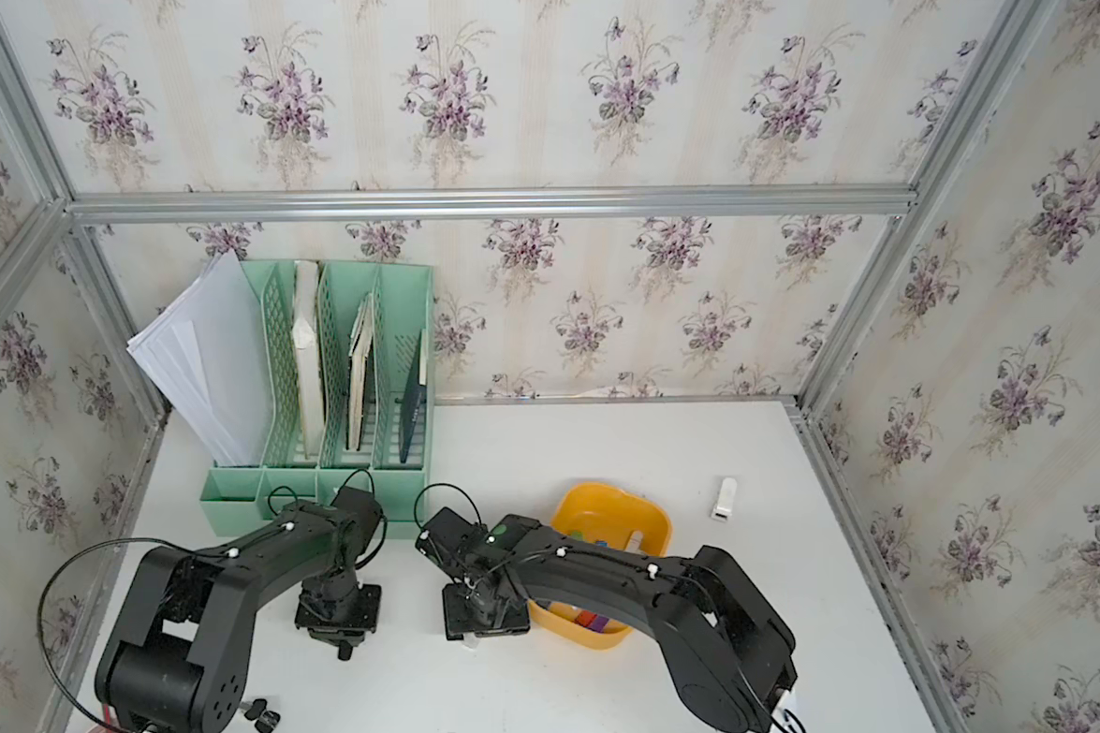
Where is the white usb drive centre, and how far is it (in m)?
(451, 658), 0.924 m
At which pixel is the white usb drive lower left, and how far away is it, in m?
(334, 721), 0.898 m
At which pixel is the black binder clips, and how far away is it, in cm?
(267, 724), 85.7 cm
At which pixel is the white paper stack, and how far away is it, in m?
(211, 353), 0.965 m
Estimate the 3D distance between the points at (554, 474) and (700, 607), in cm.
55.5
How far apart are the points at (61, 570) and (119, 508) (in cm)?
72.8
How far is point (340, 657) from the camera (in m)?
0.923
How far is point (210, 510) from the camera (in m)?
1.009
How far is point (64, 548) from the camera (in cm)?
99.1
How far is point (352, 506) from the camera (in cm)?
81.8
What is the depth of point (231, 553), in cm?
55.8
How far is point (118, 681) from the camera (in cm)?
50.3
